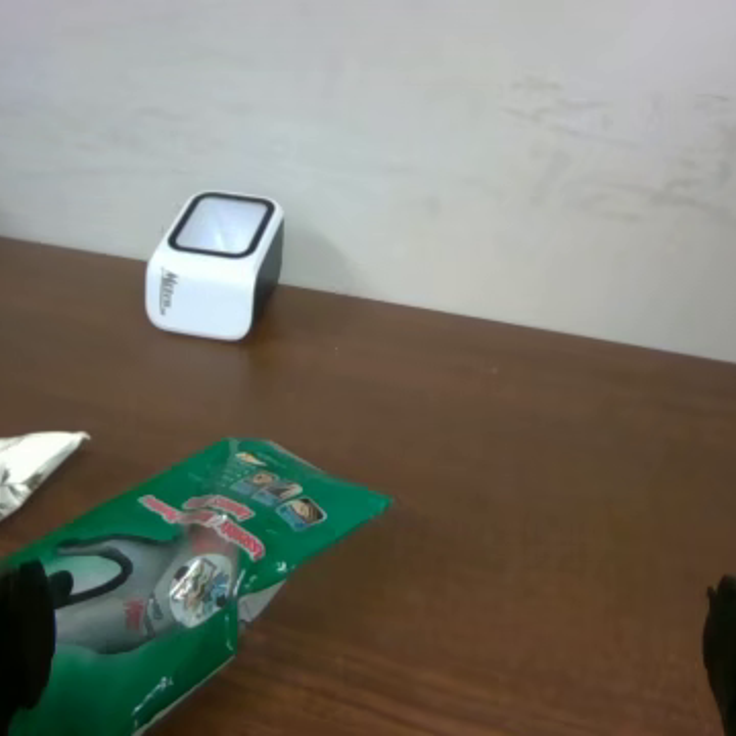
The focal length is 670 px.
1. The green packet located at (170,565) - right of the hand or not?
no
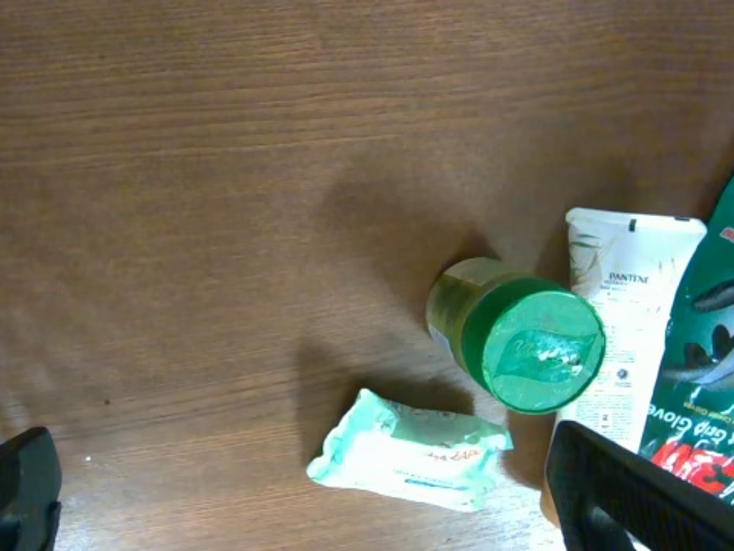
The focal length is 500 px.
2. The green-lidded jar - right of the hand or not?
yes
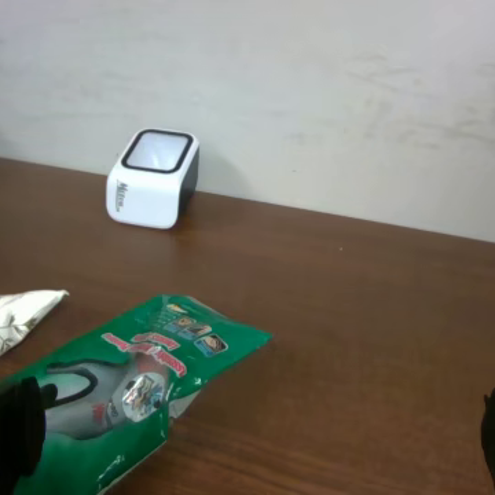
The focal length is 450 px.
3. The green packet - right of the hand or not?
no
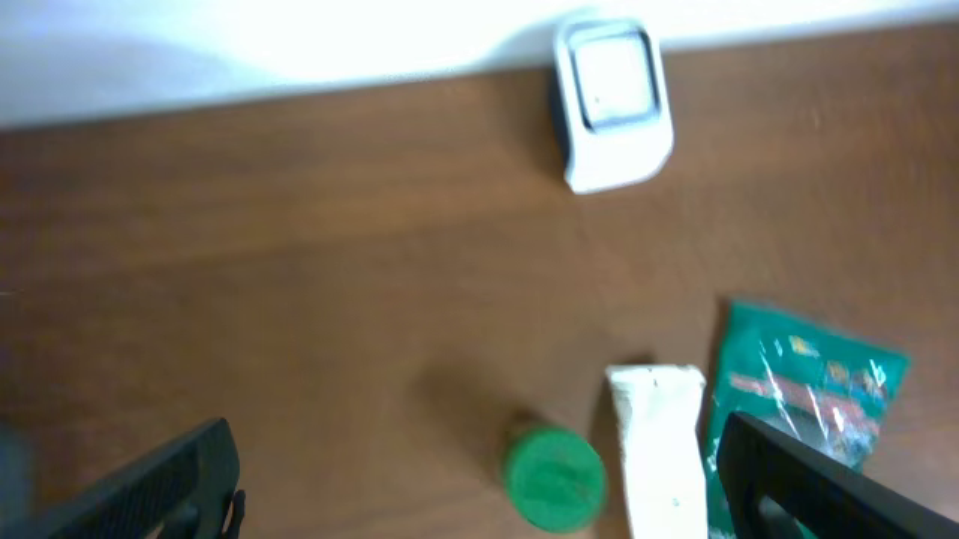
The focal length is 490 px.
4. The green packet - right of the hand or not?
yes
